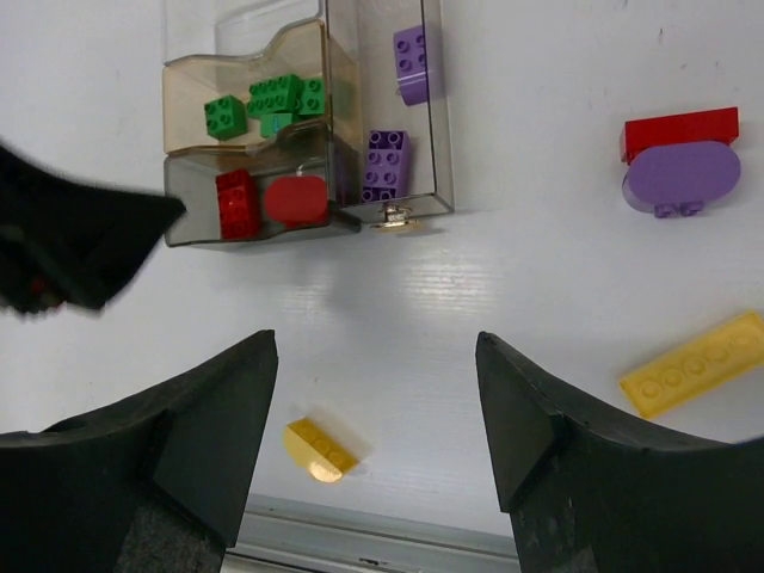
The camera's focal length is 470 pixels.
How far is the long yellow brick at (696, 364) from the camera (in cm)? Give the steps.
Actual size ≈ 3.3 cm
Opposite edges: (686, 342), (709, 390)
Size in the image = √((709 − 686)² + (390 − 342)²) = 53 px
Distance from the camera = focal length × actual size ÷ size in the image = 470 × 3.3 ÷ 53 = 29.3 cm
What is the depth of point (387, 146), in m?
0.384
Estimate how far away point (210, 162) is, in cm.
41.7
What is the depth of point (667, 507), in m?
0.051
